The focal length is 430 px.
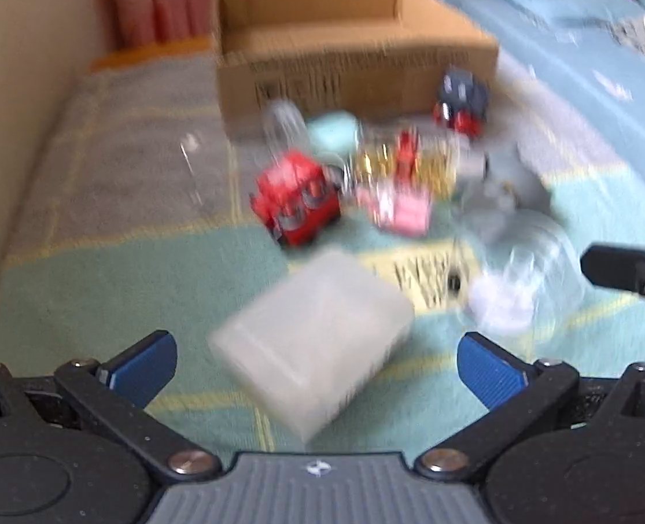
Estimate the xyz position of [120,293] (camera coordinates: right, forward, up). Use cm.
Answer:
(-12.7, 25.1, -2.1)

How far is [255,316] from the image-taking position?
195 millimetres

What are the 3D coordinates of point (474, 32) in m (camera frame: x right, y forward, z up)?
(0.149, 0.359, 0.221)

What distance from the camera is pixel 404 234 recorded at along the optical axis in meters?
0.285

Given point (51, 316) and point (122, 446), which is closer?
point (122, 446)

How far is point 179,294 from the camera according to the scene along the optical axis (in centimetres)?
25.2

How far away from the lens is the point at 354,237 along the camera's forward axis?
0.928 ft

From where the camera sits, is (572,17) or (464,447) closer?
(464,447)

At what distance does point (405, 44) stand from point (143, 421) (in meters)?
0.332

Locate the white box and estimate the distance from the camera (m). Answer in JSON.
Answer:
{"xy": [314, 345], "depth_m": 0.187}

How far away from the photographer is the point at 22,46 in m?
0.313

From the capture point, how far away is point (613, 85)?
0.711m

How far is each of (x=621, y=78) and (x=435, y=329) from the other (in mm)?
911

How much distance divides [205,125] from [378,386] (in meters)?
0.271

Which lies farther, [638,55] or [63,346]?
[638,55]

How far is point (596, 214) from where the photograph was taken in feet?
0.991

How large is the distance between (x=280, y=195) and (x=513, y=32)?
3.054 feet

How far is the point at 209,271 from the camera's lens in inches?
10.39
